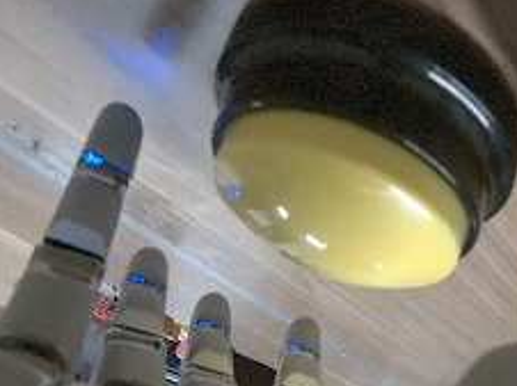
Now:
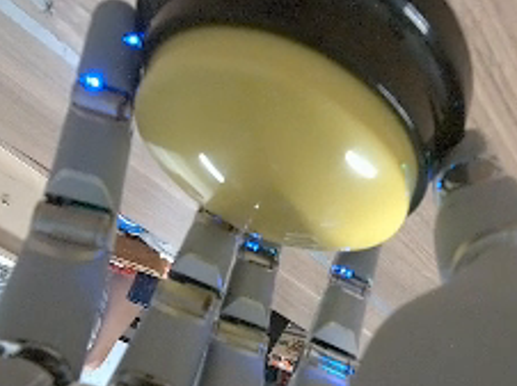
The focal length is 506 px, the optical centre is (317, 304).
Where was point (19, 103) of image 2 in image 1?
[21, 208]
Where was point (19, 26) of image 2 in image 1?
[12, 156]
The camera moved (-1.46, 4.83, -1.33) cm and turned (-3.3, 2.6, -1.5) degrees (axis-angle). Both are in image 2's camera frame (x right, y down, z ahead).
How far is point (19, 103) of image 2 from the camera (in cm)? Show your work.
Same point in image 1: (21, 208)
Lens distortion: small, but non-square pixels can throw off triangulation
Depth by eye: about 40.2 cm
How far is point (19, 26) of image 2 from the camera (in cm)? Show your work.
Same point in image 1: (12, 156)
Lens distortion: small, but non-square pixels can throw off triangulation
Depth by eye: about 29.3 cm
